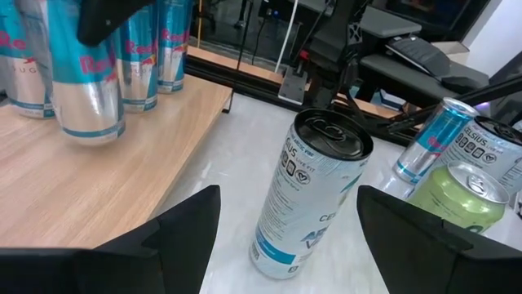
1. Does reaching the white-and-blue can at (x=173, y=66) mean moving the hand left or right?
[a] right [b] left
b
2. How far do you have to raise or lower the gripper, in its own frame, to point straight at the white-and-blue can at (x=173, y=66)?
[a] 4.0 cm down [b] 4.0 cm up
b
